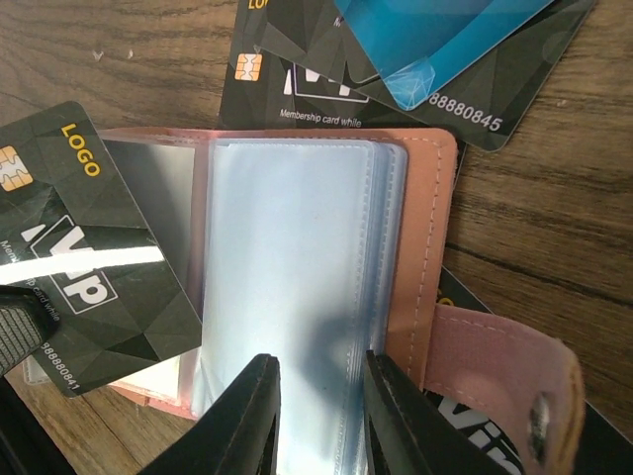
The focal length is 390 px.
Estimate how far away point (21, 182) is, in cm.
11.1
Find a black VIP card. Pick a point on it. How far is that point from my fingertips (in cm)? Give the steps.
Where the fingertips would meet: pixel (320, 376), depth ≈ 9.5 cm
Black VIP card: pixel (77, 242), depth ≈ 11.7 cm
Ahead = object depth - fingertip depth = 11.7 - 9.5 = 2.2 cm
Right of the fingertips ≈ -7.4 cm
Down from the fingertips ≈ -3.3 cm
Straight-line distance = √(ahead² + right² + down²) = √(2.2² + (-7.4)² + (-3.3)²) = 8.4 cm
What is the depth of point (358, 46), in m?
0.102
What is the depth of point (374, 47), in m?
0.099
